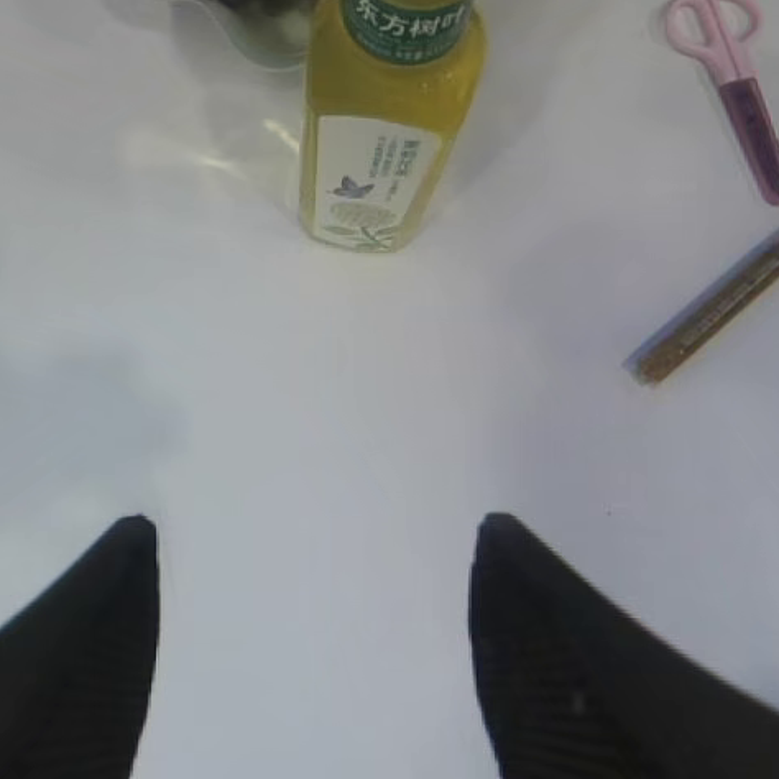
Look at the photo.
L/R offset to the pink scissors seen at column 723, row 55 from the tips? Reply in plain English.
Roughly 21.8cm to the right.
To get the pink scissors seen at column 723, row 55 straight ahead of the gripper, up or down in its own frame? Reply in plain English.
You'd move up.
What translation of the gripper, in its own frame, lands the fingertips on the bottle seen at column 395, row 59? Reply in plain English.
Measured from the fingertips in the gripper frame, the bottle seen at column 395, row 59 lies 2.6cm to the right, 6.9cm up and 16.6cm forward.
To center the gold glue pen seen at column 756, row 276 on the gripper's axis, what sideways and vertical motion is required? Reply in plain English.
The gripper should go 21.5cm to the right and 3.1cm down.
